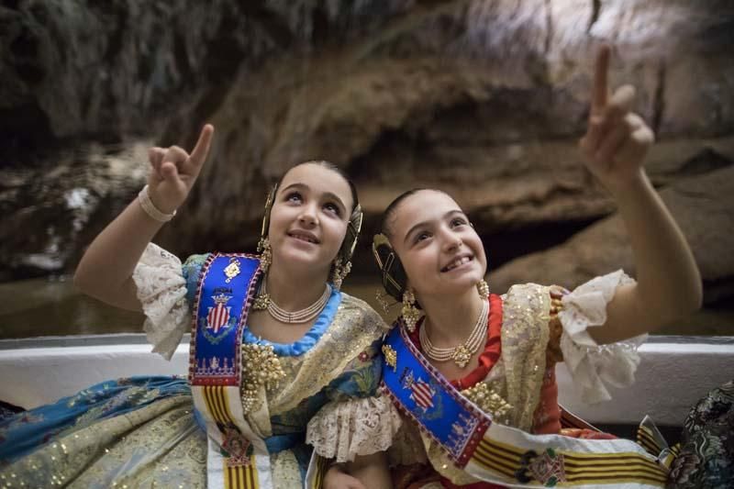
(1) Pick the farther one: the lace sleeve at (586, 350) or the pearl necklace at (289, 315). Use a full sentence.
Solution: Depth comparison of the lace sleeve at (586, 350) and the pearl necklace at (289, 315): the farther is the pearl necklace.
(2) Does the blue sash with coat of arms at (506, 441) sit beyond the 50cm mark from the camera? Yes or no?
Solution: Yes.
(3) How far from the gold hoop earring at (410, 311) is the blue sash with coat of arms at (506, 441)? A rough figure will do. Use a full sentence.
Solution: The distance separating the blue sash with coat of arms at (506, 441) and the gold hoop earring at (410, 311) is roughly 25cm.
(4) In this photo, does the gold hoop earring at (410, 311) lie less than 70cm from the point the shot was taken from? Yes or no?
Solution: No.
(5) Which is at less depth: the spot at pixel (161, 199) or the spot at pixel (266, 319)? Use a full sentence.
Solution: Between the spot at pixel (161, 199) and the spot at pixel (266, 319), the one that comes first in depth is the spot at pixel (161, 199).
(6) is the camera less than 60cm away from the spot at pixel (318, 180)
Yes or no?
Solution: No.
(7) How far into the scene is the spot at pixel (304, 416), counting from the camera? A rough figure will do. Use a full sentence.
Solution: The distance between the lens and the spot at pixel (304, 416) is 105cm.
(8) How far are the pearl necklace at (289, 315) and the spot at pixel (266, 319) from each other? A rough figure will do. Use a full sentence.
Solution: The segment joining the pearl necklace at (289, 315) and the spot at pixel (266, 319) has a length of 4cm.
